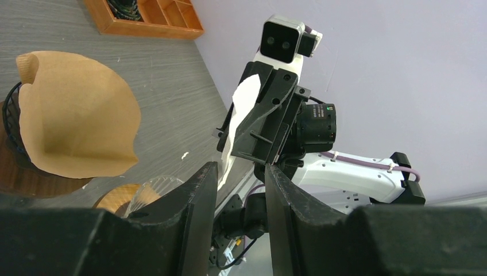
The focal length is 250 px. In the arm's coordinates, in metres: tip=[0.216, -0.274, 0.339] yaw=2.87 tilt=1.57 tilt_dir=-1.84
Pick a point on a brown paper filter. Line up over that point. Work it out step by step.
Brown paper filter: pixel (80, 122)
Going straight down, the gripper lands at: (22, 257)
Offset right in the picture ~ -0.056 m (measured in the arm's xy plane; from this camera angle, the point appears right of the landing spot)
Offset up in the picture ~ 0.084 m
Picture right, in the arm's axes = (cos(yaw), sin(yaw)) = (cos(2.87), sin(2.87)) = (-0.963, 0.268)
Picture up, in the arm's axes = (-sin(yaw), cos(yaw)) = (-0.268, -0.963)
Move = offset right * picture right + offset up * picture up = -0.056 * (-0.963, 0.268) + 0.084 * (-0.268, -0.963) = (0.031, -0.096) m
Target = tip + move = (0.216, -0.274) + (0.031, -0.096) = (0.247, -0.370) m
Length of the move = sqrt(0.031**2 + (-0.096)**2) = 0.101 m
Lined up to begin with (within 0.02 m)? 0.101 >= 0.02, so no
